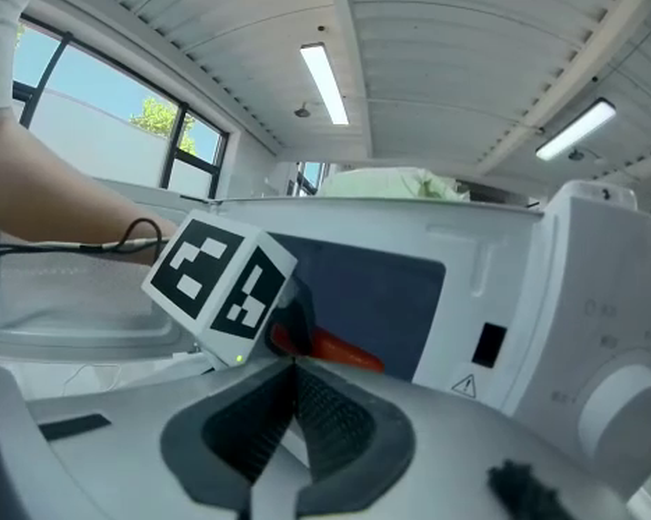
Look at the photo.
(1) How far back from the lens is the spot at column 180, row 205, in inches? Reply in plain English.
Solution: The spot at column 180, row 205 appears at a camera distance of 9.0 inches.
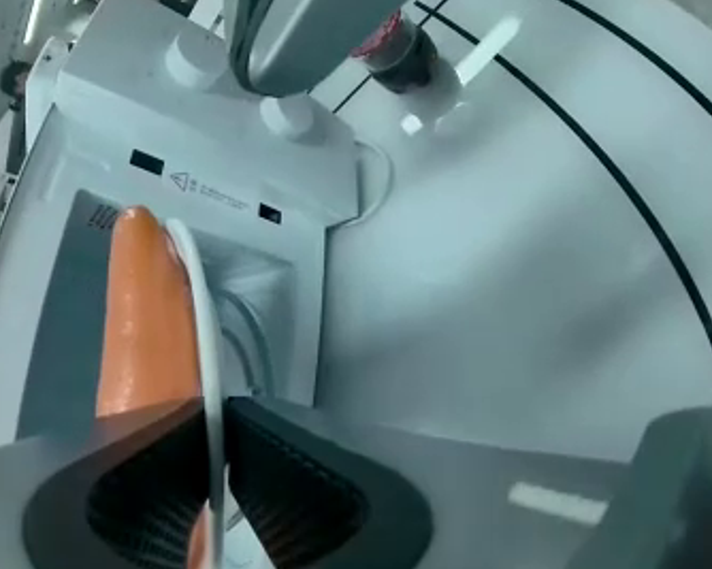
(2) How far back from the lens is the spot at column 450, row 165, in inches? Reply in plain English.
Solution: The spot at column 450, row 165 appears at a camera distance of 9.8 inches.
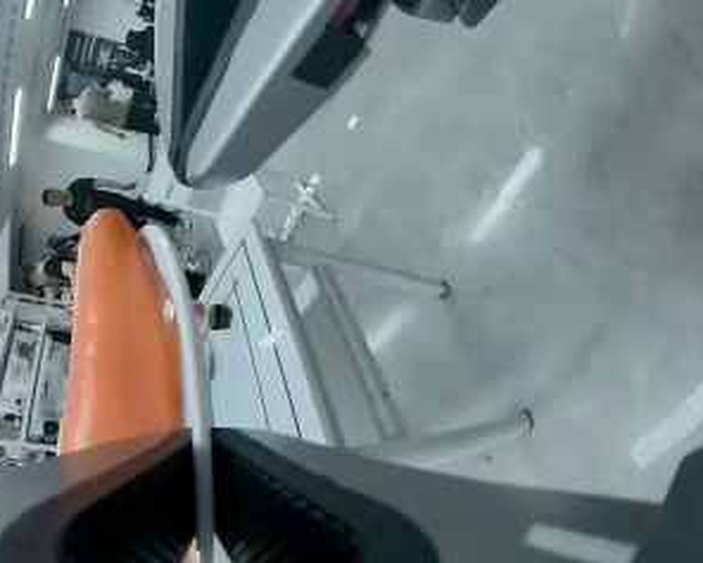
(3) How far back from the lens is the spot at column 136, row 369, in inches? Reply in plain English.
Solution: The spot at column 136, row 369 appears at a camera distance of 3.9 inches.
